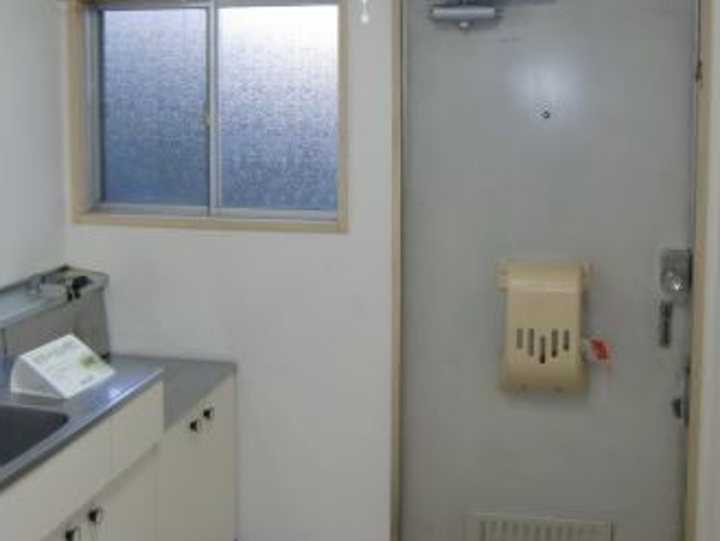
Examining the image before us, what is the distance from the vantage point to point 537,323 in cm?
282

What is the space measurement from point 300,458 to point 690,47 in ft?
6.15

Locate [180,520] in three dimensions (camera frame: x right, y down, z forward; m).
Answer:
(-0.54, 0.75, 2.77)

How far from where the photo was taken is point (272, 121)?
306cm

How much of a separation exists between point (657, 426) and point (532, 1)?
142 centimetres

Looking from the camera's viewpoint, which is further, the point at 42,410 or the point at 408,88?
the point at 408,88

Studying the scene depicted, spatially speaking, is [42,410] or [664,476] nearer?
[42,410]

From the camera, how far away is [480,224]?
292 cm

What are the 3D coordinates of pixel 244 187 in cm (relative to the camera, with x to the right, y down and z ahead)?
(-41, -30, 313)

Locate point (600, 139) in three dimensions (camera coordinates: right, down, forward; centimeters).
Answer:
(76, -42, 280)

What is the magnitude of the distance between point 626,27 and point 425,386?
1337mm

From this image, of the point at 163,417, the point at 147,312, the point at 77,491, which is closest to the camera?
the point at 77,491

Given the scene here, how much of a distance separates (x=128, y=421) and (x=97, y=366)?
22 cm

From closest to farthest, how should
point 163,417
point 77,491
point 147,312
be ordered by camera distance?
1. point 77,491
2. point 163,417
3. point 147,312

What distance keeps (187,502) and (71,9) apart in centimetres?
171

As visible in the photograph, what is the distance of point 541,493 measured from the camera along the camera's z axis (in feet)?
9.97

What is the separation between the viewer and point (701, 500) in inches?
115

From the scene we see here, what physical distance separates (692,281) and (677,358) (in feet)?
0.84

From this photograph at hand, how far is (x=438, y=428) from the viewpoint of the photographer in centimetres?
307

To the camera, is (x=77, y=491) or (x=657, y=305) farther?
(x=657, y=305)

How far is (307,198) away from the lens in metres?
3.09

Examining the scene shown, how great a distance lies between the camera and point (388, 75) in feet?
9.40

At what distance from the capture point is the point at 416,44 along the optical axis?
112 inches
